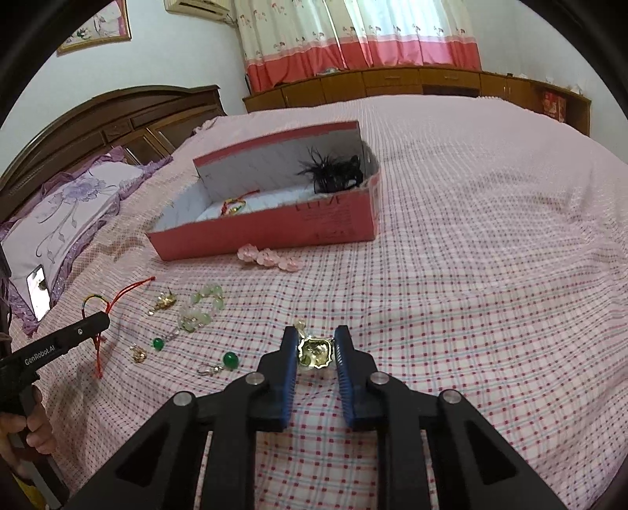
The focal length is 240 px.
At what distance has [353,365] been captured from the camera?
0.282ft

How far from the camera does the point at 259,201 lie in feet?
1.08

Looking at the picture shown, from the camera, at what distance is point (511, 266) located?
0.14m

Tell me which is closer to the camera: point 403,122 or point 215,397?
point 215,397

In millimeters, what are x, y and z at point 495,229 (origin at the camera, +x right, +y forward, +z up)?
(164, 171, 39)

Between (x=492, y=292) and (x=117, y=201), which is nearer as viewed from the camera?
(x=492, y=292)

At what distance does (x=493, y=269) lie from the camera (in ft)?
0.47

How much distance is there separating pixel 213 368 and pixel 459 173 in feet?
1.12

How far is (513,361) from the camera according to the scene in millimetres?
92

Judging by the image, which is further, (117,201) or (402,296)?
(117,201)

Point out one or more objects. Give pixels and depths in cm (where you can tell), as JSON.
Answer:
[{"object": "pale green bead bracelet", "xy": [200, 309]}, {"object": "pink flower clip", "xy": [271, 257], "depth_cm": 20.9}, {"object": "open red box", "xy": [274, 232], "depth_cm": 21.7}, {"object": "checked bedspread", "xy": [471, 274], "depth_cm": 14.7}, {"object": "phone", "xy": [39, 290]}]

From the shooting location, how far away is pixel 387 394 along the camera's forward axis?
0.218 ft

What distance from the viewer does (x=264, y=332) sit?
0.15 metres

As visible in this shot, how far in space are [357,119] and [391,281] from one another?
0.66m

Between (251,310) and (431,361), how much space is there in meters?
0.13

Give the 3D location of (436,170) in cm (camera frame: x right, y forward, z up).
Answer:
(16.6, 27.7, 13.9)

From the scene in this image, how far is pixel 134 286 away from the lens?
23.7cm

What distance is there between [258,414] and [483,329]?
0.13 meters
